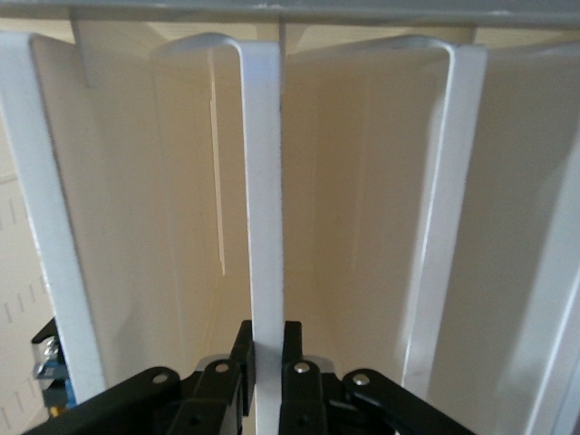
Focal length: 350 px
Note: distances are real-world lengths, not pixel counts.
> Estimate the distance that separates the spot at pixel 528,41 and the spot at pixel 161,217.
Around 18.0 cm
> Estimate the distance that separates the spot at pixel 76,171 and the spot at pixel 200,406.
Around 8.3 cm
> Estimate the distance that separates the spot at pixel 523,413 and the spot at pixel 37,335.
Around 22.9 cm
> How far does the spot at pixel 161,217 lie from the point of view of this shot?
Around 19.4 cm
> Which of the spot at pixel 37,335 and the spot at pixel 76,171 is at the greater distance from the camera?
The spot at pixel 37,335
